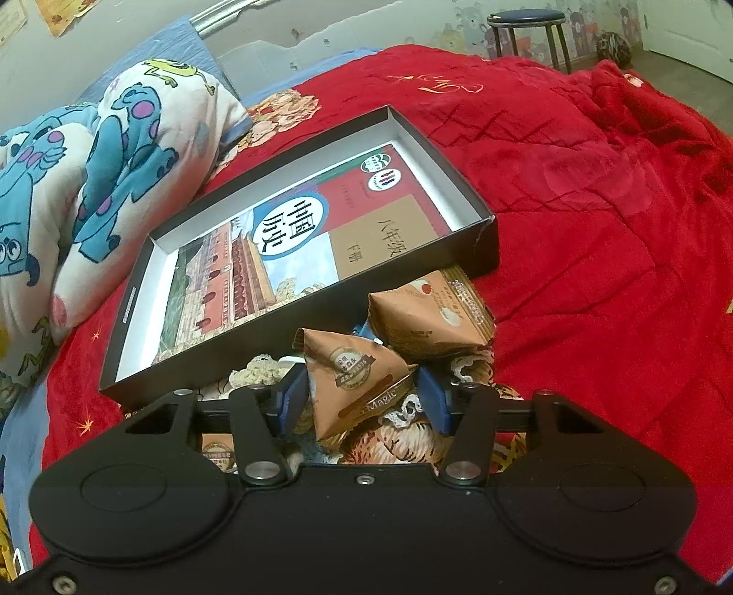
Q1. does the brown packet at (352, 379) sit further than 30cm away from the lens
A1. no

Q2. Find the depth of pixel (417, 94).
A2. 38.6cm

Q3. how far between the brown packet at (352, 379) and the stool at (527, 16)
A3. 129.3cm

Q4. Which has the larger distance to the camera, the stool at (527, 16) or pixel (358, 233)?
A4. the stool at (527, 16)

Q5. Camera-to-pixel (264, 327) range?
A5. 19.3cm

